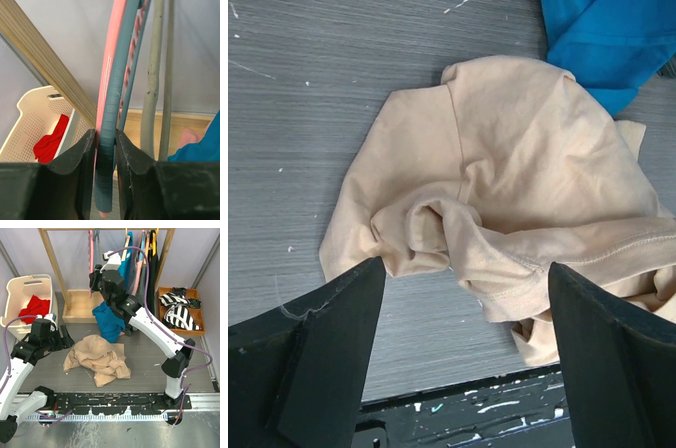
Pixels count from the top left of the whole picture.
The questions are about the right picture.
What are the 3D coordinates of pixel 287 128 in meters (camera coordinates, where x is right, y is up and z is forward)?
(-0.132, 0.077, 0.300)

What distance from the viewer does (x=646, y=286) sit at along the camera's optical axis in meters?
0.31

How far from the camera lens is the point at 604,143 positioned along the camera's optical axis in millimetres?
304

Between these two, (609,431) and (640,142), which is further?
(640,142)

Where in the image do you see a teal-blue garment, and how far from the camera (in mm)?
(638,37), 320 mm

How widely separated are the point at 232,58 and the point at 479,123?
0.19 meters

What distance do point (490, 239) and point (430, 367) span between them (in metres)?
0.20

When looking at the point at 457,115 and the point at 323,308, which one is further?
the point at 457,115

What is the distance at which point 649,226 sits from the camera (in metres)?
0.27

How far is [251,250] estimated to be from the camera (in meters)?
0.30

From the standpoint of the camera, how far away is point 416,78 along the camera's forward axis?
32.6cm

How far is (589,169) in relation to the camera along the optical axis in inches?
11.92

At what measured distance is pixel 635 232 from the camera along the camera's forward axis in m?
0.27

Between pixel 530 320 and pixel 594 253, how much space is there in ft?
0.34

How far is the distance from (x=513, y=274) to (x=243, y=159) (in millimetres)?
228

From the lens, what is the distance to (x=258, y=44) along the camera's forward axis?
0.939 feet

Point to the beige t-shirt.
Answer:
(527,168)

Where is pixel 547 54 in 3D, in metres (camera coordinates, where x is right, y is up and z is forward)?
(0.092, 0.163, 0.347)

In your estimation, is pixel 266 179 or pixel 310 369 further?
pixel 266 179
